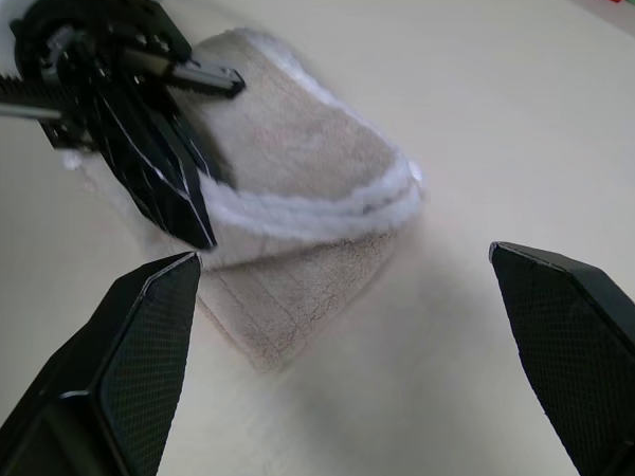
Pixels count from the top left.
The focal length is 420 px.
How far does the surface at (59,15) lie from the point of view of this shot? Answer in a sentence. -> I'd say 14.3 cm.
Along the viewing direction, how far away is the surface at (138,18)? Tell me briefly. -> Maybe 15.3 cm.
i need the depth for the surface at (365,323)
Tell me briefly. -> Looks like 18.9 cm.
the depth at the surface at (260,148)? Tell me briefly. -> Maybe 20.8 cm.
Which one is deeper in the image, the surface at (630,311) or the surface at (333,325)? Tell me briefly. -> Probably the surface at (333,325).
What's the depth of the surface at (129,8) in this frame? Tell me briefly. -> Around 15.3 cm.
